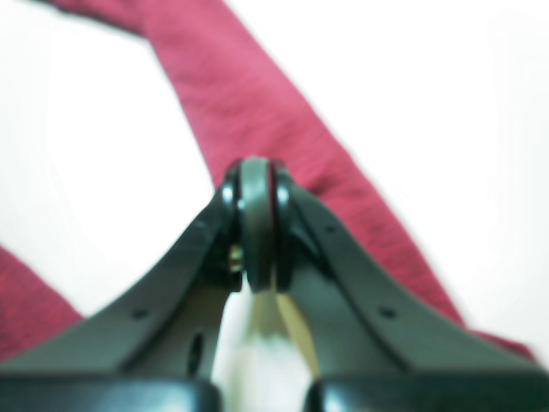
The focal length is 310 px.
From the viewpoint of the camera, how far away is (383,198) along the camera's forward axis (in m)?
0.142

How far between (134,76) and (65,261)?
3.69 inches

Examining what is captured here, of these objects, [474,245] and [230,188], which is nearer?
[230,188]

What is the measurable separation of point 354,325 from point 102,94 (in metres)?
0.157

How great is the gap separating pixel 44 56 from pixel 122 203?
9.4 centimetres

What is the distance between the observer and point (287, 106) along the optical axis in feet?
0.492

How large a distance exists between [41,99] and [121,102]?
0.128 ft

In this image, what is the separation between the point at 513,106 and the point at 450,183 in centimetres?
6.0

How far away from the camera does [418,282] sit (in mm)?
132

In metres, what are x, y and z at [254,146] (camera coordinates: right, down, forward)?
(-0.010, -0.028, 0.147)

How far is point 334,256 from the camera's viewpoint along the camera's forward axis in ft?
0.236

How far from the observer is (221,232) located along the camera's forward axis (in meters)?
0.085

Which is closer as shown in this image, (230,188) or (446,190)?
(230,188)

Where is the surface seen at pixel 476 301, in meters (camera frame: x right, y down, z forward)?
(0.084, 0.040, 0.132)

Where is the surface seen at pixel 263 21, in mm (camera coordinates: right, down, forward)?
(-6, -102, 173)

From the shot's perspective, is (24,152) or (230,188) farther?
(24,152)

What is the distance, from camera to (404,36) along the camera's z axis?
0.575 feet

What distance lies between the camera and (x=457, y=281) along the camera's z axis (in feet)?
0.440

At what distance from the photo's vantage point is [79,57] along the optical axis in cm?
15.8

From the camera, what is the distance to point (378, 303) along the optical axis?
0.195 ft

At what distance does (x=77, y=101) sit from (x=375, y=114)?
147mm
